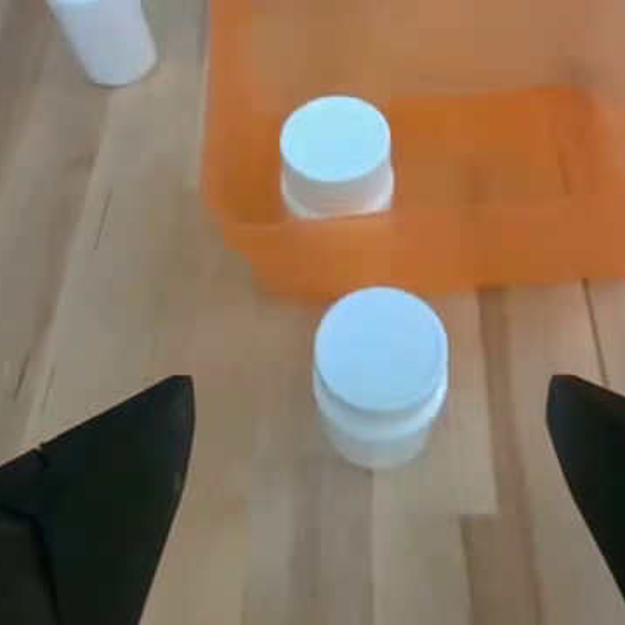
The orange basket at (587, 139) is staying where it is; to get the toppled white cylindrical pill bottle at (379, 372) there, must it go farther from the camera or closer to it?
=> farther
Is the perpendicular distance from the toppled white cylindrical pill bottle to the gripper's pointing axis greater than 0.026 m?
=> nope
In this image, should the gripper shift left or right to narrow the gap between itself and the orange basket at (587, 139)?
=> right
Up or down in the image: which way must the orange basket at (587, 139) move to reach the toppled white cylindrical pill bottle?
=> down
